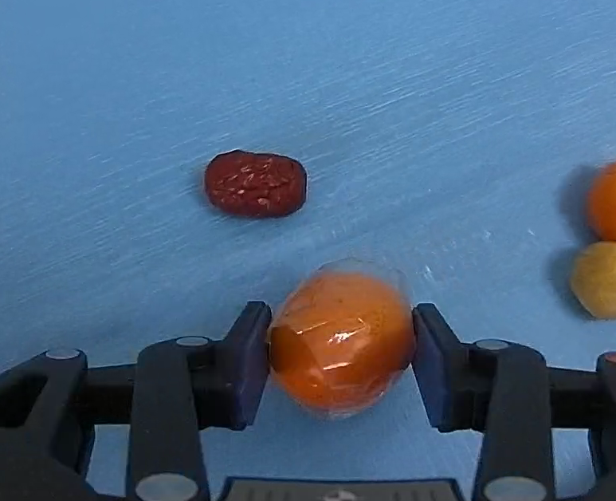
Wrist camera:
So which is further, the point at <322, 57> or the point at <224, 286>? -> Of the point at <322, 57> and the point at <224, 286>, the more remote from the camera is the point at <322, 57>.
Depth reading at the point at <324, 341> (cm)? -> The point at <324, 341> is at a depth of 13.0 cm.
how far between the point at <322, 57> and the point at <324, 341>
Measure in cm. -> Straight-line distance, the point at <322, 57> to the point at <324, 341>: 12.8 cm.
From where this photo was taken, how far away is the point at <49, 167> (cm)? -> The point at <49, 167> sits 20.1 cm from the camera.
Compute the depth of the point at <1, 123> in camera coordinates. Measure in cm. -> From where the picture was taken, the point at <1, 123> is about 20.7 cm away.
